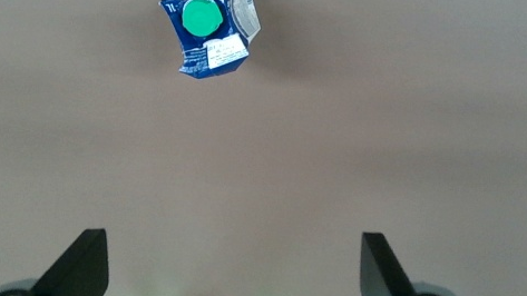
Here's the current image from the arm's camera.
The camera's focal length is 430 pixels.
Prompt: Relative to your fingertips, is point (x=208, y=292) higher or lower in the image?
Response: In the image, point (x=208, y=292) appears lower than the fingertips.

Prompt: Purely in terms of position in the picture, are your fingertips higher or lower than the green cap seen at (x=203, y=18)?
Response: In the picture, the fingertips appear lower than the green cap seen at (x=203, y=18).

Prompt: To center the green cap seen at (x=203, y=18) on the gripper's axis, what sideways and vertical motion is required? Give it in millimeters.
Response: Move 41mm left and 93mm up.

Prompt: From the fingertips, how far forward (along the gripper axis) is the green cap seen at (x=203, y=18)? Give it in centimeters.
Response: 21.1cm more.

